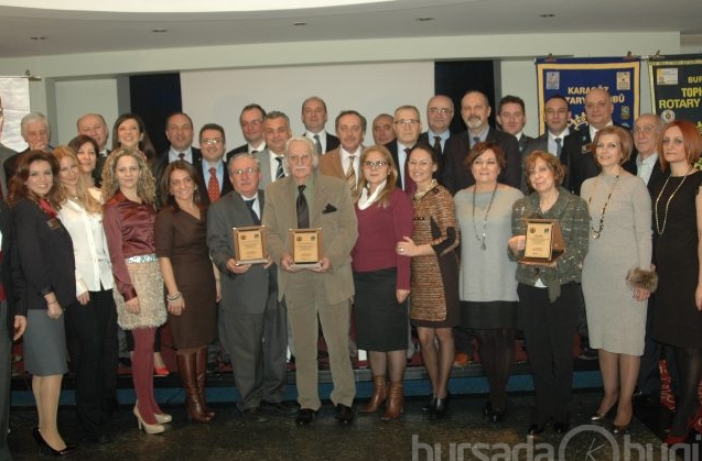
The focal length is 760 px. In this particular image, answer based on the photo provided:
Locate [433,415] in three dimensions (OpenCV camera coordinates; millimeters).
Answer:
(541, 1213, 4953)

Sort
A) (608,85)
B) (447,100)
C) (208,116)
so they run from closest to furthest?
1. (447,100)
2. (608,85)
3. (208,116)

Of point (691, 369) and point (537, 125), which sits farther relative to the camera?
point (537, 125)

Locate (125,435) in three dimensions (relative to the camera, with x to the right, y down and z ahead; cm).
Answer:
(-146, 133, 491)

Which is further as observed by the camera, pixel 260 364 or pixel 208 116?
pixel 208 116

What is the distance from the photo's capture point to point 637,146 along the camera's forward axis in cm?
537

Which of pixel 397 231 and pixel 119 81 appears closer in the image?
pixel 397 231

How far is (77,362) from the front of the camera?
183 inches

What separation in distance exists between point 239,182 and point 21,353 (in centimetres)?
250

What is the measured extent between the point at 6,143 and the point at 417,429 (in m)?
5.33

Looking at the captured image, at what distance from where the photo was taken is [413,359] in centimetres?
572

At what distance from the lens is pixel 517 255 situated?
4.54m

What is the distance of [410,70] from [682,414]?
262 inches

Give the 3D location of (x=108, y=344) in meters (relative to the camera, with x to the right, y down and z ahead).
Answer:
(-1.57, 0.74, 4.92)

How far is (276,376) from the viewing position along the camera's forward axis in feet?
17.2

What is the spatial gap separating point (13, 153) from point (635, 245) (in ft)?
15.9

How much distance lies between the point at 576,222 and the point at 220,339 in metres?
2.44

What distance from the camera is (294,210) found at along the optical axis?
4.90 metres

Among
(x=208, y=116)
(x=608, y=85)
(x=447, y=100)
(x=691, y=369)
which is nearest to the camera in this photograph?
(x=691, y=369)

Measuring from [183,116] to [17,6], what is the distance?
83.7 inches

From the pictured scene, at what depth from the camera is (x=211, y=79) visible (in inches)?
399

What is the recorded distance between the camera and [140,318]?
474cm

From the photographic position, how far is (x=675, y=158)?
438cm
